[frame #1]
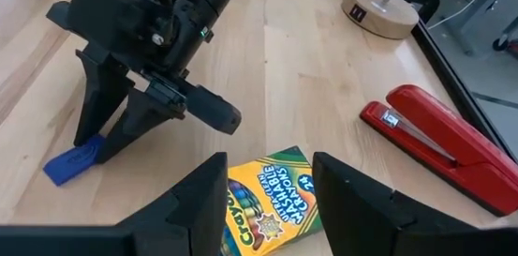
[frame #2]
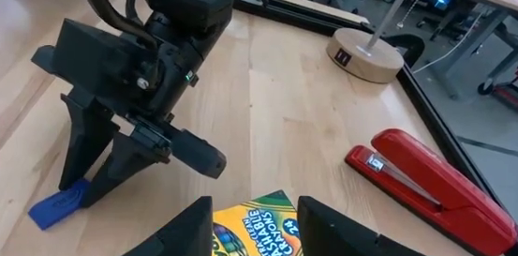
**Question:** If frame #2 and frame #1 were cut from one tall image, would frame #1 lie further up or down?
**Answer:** Down.

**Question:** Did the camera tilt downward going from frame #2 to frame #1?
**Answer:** Yes.

